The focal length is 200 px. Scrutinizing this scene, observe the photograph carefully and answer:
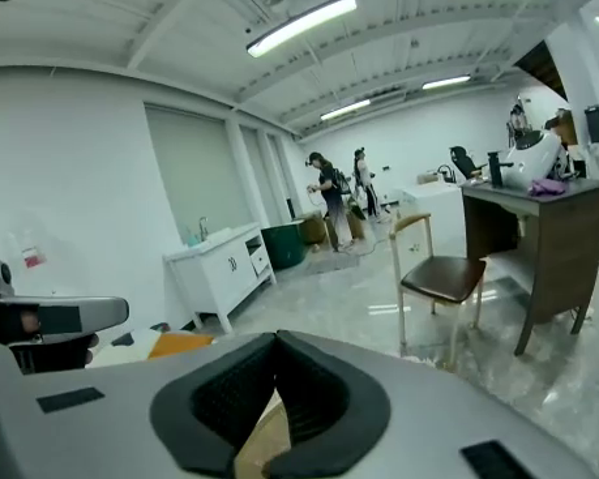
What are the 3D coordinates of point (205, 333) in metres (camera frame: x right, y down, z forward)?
(-0.848, 0.880, 1.605)

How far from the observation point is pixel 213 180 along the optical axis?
2.464m

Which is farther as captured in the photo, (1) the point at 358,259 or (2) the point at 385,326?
(1) the point at 358,259

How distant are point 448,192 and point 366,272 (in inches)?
53.91

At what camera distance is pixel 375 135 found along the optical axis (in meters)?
4.228

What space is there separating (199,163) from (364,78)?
3.520 metres

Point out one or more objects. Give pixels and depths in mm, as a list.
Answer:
- chair [439, 278]: 849 mm

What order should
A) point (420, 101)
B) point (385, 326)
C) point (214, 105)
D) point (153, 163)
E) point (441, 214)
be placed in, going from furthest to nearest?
point (420, 101)
point (214, 105)
point (441, 214)
point (153, 163)
point (385, 326)

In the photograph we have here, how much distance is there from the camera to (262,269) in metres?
2.151

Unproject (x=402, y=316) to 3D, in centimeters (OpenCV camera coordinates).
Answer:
(55.8, 41.4, 98.3)

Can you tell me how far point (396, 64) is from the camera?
2.724 metres

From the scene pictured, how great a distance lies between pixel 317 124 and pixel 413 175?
2596 millimetres

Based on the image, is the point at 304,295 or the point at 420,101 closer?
the point at 304,295

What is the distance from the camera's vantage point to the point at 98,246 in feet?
3.436

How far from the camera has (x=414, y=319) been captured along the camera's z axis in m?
1.189

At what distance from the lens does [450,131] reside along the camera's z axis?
3639 mm

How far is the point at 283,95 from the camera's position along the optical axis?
315.2cm

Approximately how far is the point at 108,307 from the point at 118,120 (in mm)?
2186
